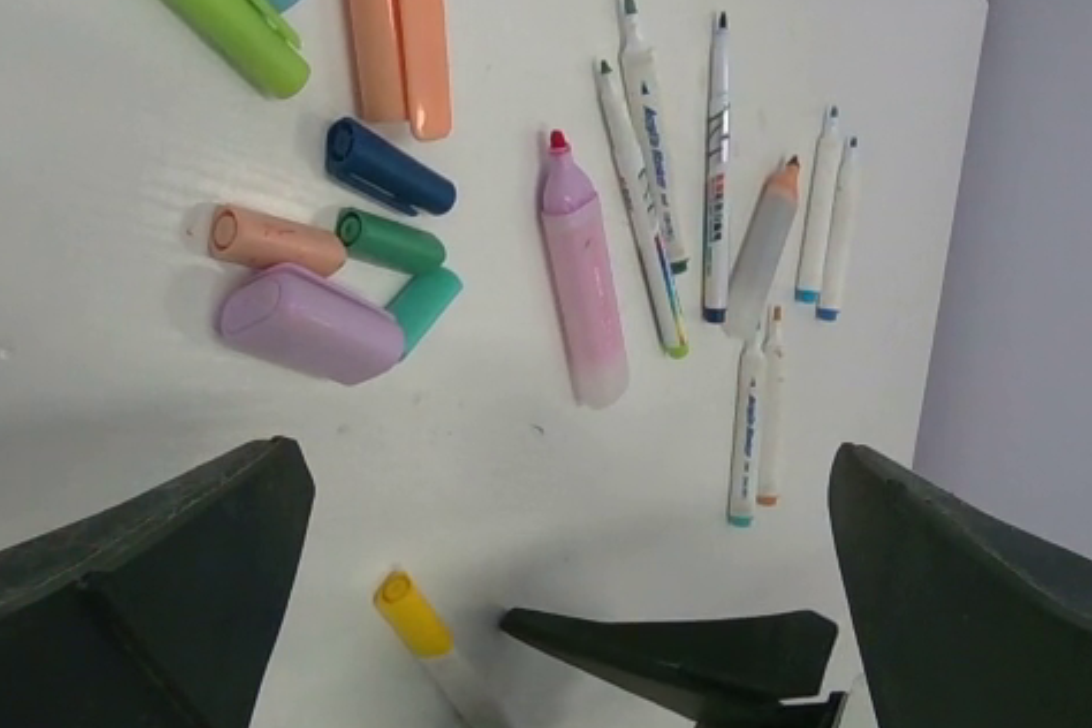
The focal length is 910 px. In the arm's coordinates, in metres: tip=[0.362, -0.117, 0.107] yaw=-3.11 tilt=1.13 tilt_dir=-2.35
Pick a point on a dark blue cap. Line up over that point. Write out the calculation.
Dark blue cap: pixel (365, 164)
Spot straight below the gripper: (200, 374)
Offset right in the image ≈ 0.042 m
Offset up in the image ≈ 0.047 m
Image right, in the arm's axes = (cos(yaw), sin(yaw)) = (cos(-3.11), sin(-3.11)) = (-1.000, -0.032)
Image up, in the arm's axes = (-sin(yaw), cos(yaw)) = (0.032, -1.000)
Move = offset right × image right + offset up × image up = 0.042 × (-1.000, -0.032) + 0.047 × (0.032, -1.000) = (-0.040, -0.048) m
Goal = tip + move = (0.362, -0.117) + (-0.040, -0.048) = (0.322, -0.165) m
Length of the move = √((-0.040)² + (-0.048)²) = 0.062 m
Lined up before moving (within 0.02 m)? 0.062 ≥ 0.02, so no
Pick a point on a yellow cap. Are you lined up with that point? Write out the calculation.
Yellow cap: pixel (402, 602)
Spot straight below the gripper: (200, 374)
Offset right in the image ≈ 0.055 m
Offset up in the image ≈ -0.079 m
Image right, in the arm's axes = (cos(yaw), sin(yaw)) = (cos(-3.11), sin(-3.11)) = (-1.000, -0.032)
Image up, in the arm's axes = (-sin(yaw), cos(yaw)) = (0.032, -1.000)
Move = offset right × image right + offset up × image up = 0.055 × (-1.000, -0.032) + (-0.079) × (0.032, -1.000) = (-0.058, 0.077) m
Goal = tip + move = (0.362, -0.117) + (-0.058, 0.077) = (0.304, -0.040) m
Length of the move = √((-0.058)² + 0.077²) = 0.096 m
Lined up (within 0.02 m)? 0.096 ≥ 0.02, so no
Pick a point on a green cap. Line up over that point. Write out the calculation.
Green cap: pixel (376, 240)
Spot straight below the gripper: (200, 374)
Offset right in the image ≈ 0.046 m
Offset up in the image ≈ 0.028 m
Image right, in the arm's axes = (cos(yaw), sin(yaw)) = (cos(-3.11), sin(-3.11)) = (-1.000, -0.032)
Image up, in the arm's axes = (-sin(yaw), cos(yaw)) = (0.032, -1.000)
Move = offset right × image right + offset up × image up = 0.046 × (-1.000, -0.032) + 0.028 × (0.032, -1.000) = (-0.045, -0.029) m
Goal = tip + move = (0.362, -0.117) + (-0.045, -0.029) = (0.317, -0.146) m
Length of the move = √((-0.045)² + (-0.029)²) = 0.054 m
Lined up before moving (within 0.02 m)? 0.054 ≥ 0.02, so no
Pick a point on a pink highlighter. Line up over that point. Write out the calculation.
Pink highlighter: pixel (570, 199)
Spot straight below the gripper: (200, 374)
Offset right in the image ≈ 0.129 m
Offset up in the image ≈ 0.036 m
Image right, in the arm's axes = (cos(yaw), sin(yaw)) = (cos(-3.11), sin(-3.11)) = (-1.000, -0.032)
Image up, in the arm's axes = (-sin(yaw), cos(yaw)) = (0.032, -1.000)
Move = offset right × image right + offset up × image up = 0.129 × (-1.000, -0.032) + 0.036 × (0.032, -1.000) = (-0.128, -0.040) m
Goal = tip + move = (0.362, -0.117) + (-0.128, -0.040) = (0.234, -0.157) m
Length of the move = √((-0.128)² + (-0.040)²) = 0.134 m
Lined up before moving (within 0.02 m)? 0.134 ≥ 0.02, so no
